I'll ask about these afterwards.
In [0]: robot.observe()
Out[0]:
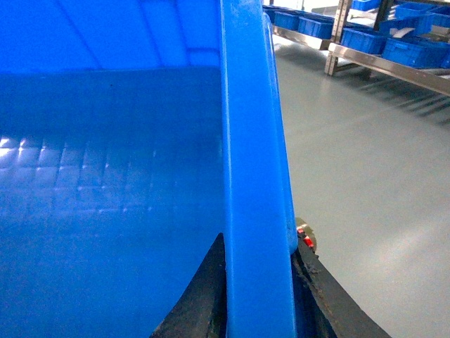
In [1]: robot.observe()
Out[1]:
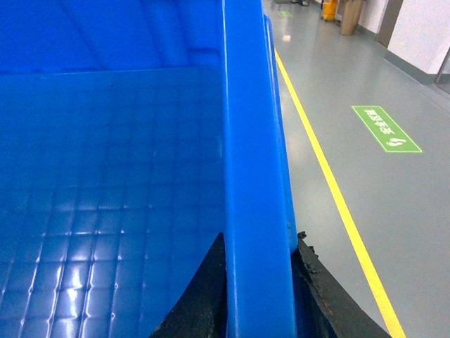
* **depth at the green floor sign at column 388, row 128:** 227.5 cm.
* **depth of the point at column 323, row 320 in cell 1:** 6.2 cm.
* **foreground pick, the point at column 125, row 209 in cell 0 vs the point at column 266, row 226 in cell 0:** The point at column 266, row 226 in cell 0.
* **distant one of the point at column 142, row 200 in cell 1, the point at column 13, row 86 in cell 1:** The point at column 13, row 86 in cell 1.
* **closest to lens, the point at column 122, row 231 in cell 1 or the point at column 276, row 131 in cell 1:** The point at column 276, row 131 in cell 1.
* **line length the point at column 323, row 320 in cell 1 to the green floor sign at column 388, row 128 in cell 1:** 257.5 cm.
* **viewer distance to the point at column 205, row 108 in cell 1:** 27.0 cm.
